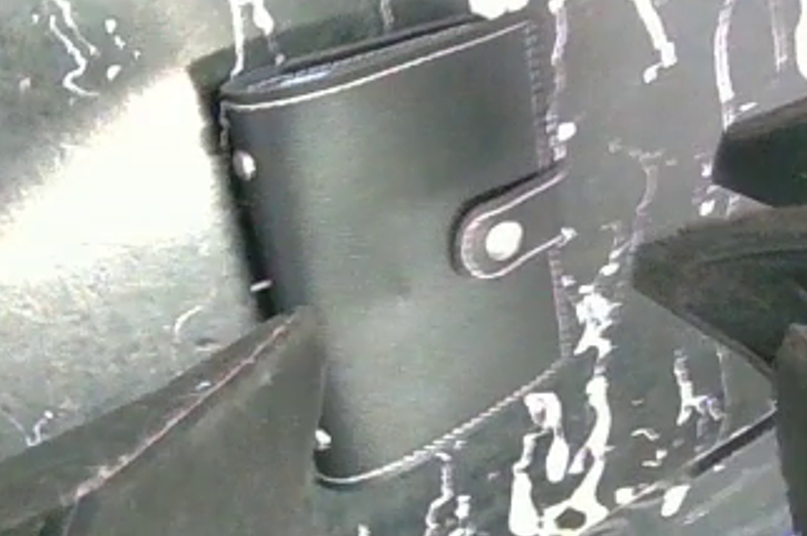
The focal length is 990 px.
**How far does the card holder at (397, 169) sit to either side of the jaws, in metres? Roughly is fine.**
0.03 m left

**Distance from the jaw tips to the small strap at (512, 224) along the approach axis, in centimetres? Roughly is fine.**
about 7 cm

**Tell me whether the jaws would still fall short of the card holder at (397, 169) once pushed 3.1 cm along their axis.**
yes

